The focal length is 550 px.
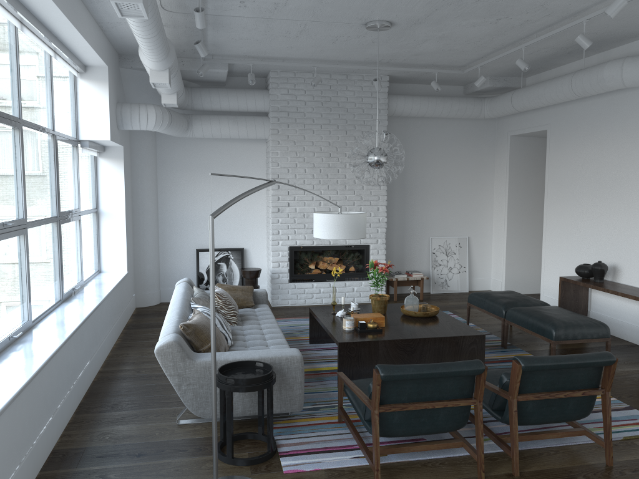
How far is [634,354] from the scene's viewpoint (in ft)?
18.3

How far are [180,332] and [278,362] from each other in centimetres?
74

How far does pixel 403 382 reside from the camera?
311 cm

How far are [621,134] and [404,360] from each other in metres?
3.70

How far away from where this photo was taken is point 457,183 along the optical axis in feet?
28.6

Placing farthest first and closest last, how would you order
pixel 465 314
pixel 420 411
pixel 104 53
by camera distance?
1. pixel 465 314
2. pixel 104 53
3. pixel 420 411

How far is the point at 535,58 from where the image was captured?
6695mm

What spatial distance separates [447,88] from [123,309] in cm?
569

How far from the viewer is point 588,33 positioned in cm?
562

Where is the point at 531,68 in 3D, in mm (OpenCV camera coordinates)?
(2787, -2247, 7259)

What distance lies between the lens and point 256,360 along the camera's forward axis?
3.70 m

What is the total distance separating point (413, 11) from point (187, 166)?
4132 mm

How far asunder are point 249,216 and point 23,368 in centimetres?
500

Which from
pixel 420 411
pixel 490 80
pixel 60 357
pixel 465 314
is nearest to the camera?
pixel 420 411

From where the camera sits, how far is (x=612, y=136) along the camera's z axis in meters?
6.24

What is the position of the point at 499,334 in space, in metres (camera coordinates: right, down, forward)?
(2.05, 1.08, 6.30)

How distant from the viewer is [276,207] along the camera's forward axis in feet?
24.9

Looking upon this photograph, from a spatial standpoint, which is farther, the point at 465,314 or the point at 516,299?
the point at 465,314

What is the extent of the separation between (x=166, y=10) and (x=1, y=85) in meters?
23.5

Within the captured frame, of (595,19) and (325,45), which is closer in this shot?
(595,19)

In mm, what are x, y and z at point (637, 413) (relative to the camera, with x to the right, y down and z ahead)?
(2348, 1288, 4088)

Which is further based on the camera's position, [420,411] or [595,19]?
[595,19]

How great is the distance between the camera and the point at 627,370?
5.09m
